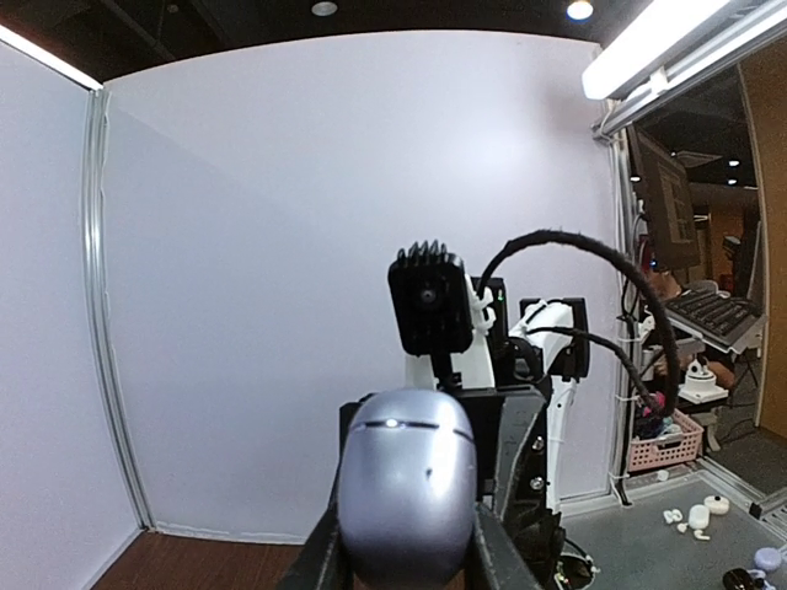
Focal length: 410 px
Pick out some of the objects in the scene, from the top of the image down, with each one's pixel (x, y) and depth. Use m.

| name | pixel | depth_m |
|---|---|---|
| computer monitor | [664, 188] | 0.592 |
| black object | [428, 287] | 0.196 |
| black keyboard | [723, 321] | 0.603 |
| black object | [573, 363] | 0.523 |
| white plastic part | [561, 402] | 0.518 |
| pink plastic basket | [672, 449] | 0.782 |
| white plastic part | [716, 504] | 0.564 |
| white plastic part | [700, 515] | 0.552 |

